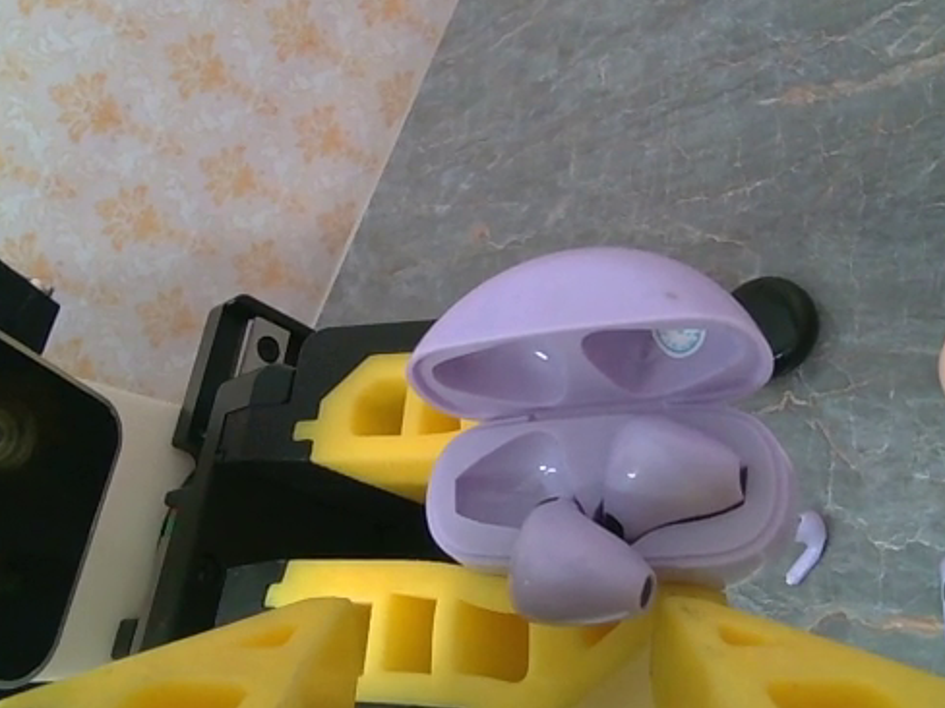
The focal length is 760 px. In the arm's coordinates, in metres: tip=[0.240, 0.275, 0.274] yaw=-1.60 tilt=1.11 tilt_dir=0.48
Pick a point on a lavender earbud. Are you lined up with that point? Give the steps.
Lavender earbud: pixel (578, 575)
Spot straight below the gripper: (582, 637)
Gap right in the picture ≈ 0.012 m
Gap up in the picture ≈ 0.005 m
Picture right, in the arm's axes = (cos(yaw), sin(yaw)) = (cos(-1.60), sin(-1.60)) = (-0.029, -1.000)
Picture up, in the arm's axes = (-sin(yaw), cos(yaw)) = (1.000, -0.029)
Move = gap right * picture right + gap up * picture up = 0.012 * (-0.029, -1.000) + 0.005 * (1.000, -0.029) = (0.005, -0.012) m
Target = tip + move = (0.240, 0.275) + (0.005, -0.012) = (0.245, 0.263) m
Distance to move = sqrt(0.005^2 + (-0.012)^2) = 0.013 m
Lined up (within 0.02 m)? 0.013 < 0.02, so yes
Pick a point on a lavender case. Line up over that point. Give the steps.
Lavender case: pixel (578, 343)
Spot straight below the gripper: (582, 637)
Gap right in the picture ≈ 0.017 m
Gap up in the picture ≈ 0.032 m
Picture right, in the arm's axes = (cos(yaw), sin(yaw)) = (cos(-1.60), sin(-1.60)) = (-0.029, -1.000)
Picture up, in the arm's axes = (-sin(yaw), cos(yaw)) = (1.000, -0.029)
Move = gap right * picture right + gap up * picture up = 0.017 * (-0.029, -1.000) + 0.032 * (1.000, -0.029) = (0.032, -0.018) m
Target = tip + move = (0.240, 0.275) + (0.032, -0.018) = (0.272, 0.257) m
Distance to move = sqrt(0.032^2 + (-0.018)^2) = 0.037 m
Already lined up (within 0.02 m)? 0.037 >= 0.02, so no
